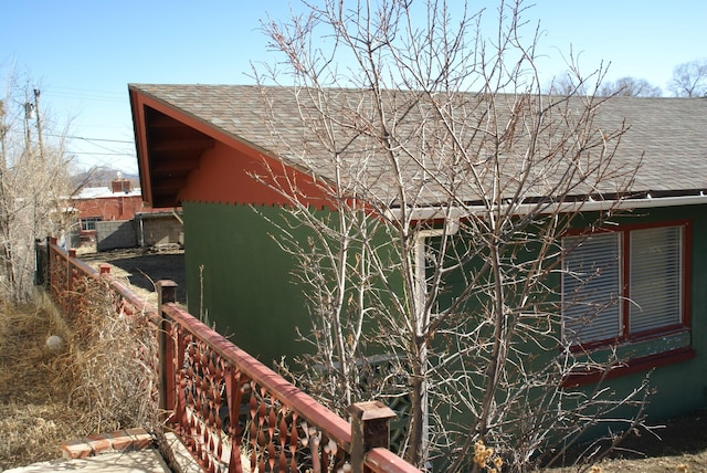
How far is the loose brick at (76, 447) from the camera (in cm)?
436.3
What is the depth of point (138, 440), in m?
4.527
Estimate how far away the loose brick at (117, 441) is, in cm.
446.9
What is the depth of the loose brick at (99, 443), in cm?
441.0
